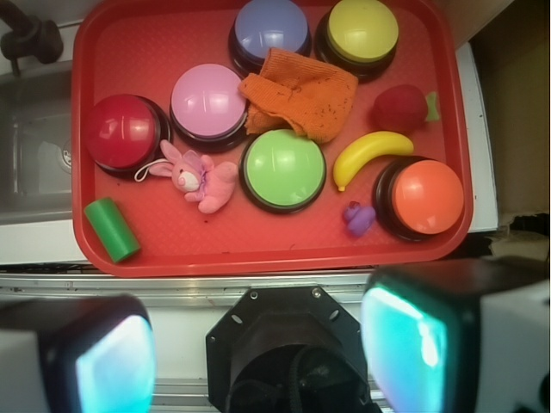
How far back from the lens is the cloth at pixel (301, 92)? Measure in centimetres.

27.9 centimetres.

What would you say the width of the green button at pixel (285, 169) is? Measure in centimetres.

8.2 centimetres.

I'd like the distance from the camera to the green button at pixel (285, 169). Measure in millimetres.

264 millimetres.

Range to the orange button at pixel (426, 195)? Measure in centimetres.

25.9 centimetres.

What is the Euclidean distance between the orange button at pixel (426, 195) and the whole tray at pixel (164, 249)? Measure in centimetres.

25.9 centimetres.

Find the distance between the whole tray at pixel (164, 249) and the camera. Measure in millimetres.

286 millimetres.

